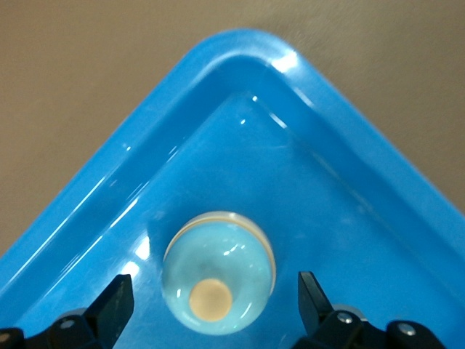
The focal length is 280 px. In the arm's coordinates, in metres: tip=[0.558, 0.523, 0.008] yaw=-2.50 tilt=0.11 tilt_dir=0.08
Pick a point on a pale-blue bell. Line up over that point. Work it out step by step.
Pale-blue bell: pixel (218, 273)
Going straight down, the gripper lands at: (215, 278)
Offset right in the picture: about 0.006 m
Offset up in the picture: about 0.014 m
Picture right, in the arm's axes = (cos(yaw), sin(yaw)) = (cos(-2.50), sin(-2.50)) = (-0.801, -0.598)
Picture up, in the arm's axes = (-sin(yaw), cos(yaw)) = (0.598, -0.801)
Move = offset right * picture right + offset up * picture up = 0.006 * (-0.801, -0.598) + 0.014 * (0.598, -0.801) = (0.004, -0.015) m
New position = tip + move = (0.558, 0.523) + (0.004, -0.015) = (0.562, 0.508) m
Length of the move = sqrt(0.004^2 + (-0.015)^2) = 0.016 m
Lined up before the move (within 0.02 m)? 0.016 < 0.02, so yes
